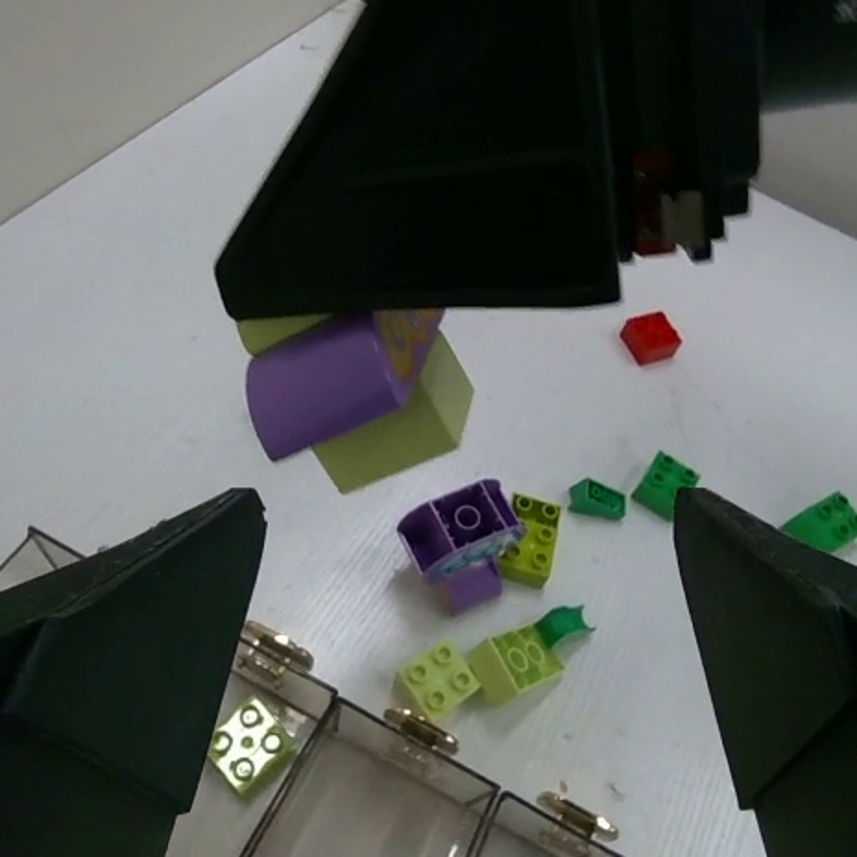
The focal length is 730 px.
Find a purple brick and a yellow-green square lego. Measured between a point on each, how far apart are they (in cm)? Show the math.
Purple brick: at (348, 372), depth ≈ 13.6 cm
Yellow-green square lego: at (438, 680), depth ≈ 36.3 cm
Difference across the image ≈ 13.9 cm
Depth difference = 36.3 - 13.6 = 22.7 cm
Straight-line distance = sqrt(difference across the image^2 + depth difference^2) = sqrt(13.9^2 + 22.7^2) = 26.6 cm
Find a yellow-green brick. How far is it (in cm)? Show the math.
Position in the image: (425, 427)
Edge pixels: (339, 488), (464, 375)
Apparent size = sqrt((464 - 339)^2 + (488 - 375)^2) = 169 px
True size ≈ 3.9 cm
Depth = focal length * true size / apparent size = 730 * 3.9 / 169 = 16.8 cm
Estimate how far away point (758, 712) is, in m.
0.101
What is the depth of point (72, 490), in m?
0.395
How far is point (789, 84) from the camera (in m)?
0.113
